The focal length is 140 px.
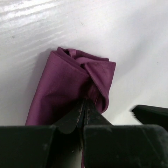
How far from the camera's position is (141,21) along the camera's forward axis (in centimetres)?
18.1

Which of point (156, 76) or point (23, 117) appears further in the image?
point (156, 76)

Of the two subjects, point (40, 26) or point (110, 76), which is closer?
point (40, 26)

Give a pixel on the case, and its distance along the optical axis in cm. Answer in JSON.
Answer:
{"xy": [70, 84], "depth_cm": 12.1}

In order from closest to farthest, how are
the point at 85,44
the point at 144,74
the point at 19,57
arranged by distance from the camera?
the point at 19,57 → the point at 85,44 → the point at 144,74

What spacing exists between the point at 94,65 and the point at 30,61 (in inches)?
2.15

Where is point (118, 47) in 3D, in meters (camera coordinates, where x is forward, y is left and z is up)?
(0.170, -0.044, 0.046)

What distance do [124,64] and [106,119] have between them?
82 mm

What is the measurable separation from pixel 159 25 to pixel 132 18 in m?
0.07

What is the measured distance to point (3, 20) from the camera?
96 mm

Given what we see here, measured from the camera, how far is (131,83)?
8.28 inches

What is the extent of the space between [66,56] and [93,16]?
5.5 cm

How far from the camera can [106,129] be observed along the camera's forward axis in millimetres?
32

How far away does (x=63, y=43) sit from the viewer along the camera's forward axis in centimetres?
12.6

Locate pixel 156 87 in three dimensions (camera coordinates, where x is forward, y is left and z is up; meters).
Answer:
(0.268, -0.146, -0.006)

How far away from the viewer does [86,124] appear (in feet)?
0.26

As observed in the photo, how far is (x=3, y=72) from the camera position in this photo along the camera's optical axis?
104 millimetres

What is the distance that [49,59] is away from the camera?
0.11 meters
